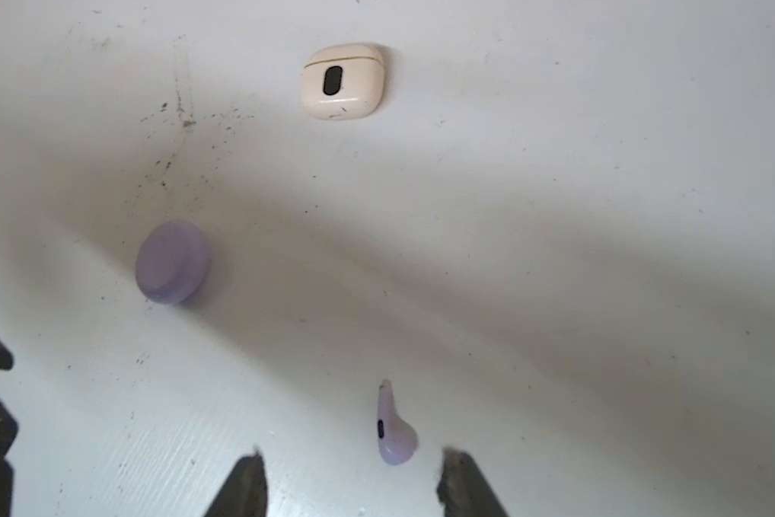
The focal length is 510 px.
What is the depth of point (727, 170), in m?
0.237
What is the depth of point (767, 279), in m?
0.216
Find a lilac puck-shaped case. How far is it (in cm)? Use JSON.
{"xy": [173, 262], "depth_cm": 30.7}
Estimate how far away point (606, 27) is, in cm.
28.4
